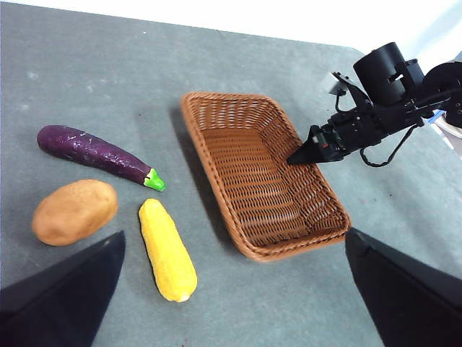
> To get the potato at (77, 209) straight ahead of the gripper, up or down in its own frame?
Down
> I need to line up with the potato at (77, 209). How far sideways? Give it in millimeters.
Left: 166 millimeters
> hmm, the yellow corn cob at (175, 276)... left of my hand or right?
Left
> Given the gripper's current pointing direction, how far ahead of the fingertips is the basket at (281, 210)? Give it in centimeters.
35.0 centimeters
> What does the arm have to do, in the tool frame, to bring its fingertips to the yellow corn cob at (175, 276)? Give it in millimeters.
Left: 66 millimeters, down: 157 millimeters, forward: 180 millimeters
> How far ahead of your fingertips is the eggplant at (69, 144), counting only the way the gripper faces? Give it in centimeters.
28.8 centimeters
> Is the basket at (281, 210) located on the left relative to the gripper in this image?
No
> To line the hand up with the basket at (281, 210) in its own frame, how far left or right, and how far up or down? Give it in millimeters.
Right: 72 millimeters, down: 163 millimeters
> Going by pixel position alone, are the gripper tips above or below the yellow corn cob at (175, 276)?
Above
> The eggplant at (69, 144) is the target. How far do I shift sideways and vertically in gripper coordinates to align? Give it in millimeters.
Left: 211 millimeters, down: 38 millimeters
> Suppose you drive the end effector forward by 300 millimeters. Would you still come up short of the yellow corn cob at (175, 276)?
No
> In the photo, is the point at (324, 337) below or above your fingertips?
Below
